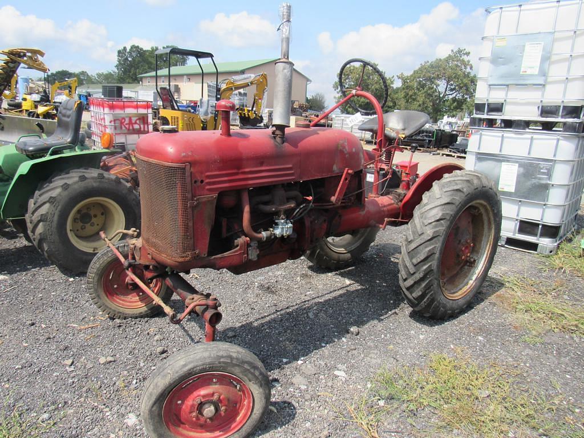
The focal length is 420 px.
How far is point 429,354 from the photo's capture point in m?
2.83

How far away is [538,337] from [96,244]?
151 inches

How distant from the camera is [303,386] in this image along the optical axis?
250 centimetres

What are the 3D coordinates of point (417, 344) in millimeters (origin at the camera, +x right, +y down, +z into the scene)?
(886, 890, 2951)

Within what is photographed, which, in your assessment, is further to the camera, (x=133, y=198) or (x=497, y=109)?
(x=497, y=109)

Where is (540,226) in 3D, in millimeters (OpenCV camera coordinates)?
(2851, 82, 4785)

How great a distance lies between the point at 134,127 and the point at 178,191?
6.24m

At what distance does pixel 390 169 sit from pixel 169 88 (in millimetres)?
7072

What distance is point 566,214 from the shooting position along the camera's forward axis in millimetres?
4848

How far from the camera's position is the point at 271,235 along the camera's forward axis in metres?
2.54

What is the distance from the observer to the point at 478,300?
12.0ft

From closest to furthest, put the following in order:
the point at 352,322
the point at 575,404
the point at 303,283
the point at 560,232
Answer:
the point at 575,404
the point at 352,322
the point at 303,283
the point at 560,232

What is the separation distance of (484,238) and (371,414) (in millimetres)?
1965

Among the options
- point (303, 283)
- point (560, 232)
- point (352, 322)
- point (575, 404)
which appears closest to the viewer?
point (575, 404)

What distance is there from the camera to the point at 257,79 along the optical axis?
12.6 meters

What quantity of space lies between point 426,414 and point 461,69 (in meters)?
40.6

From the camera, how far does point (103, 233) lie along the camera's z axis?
9.86 feet

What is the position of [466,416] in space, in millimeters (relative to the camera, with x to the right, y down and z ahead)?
(944, 1071, 2260)

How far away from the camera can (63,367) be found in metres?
2.56

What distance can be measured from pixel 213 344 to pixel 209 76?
51876 millimetres

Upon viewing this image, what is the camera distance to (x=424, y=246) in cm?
294

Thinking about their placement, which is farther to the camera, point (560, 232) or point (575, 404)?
point (560, 232)

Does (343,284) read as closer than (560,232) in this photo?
Yes
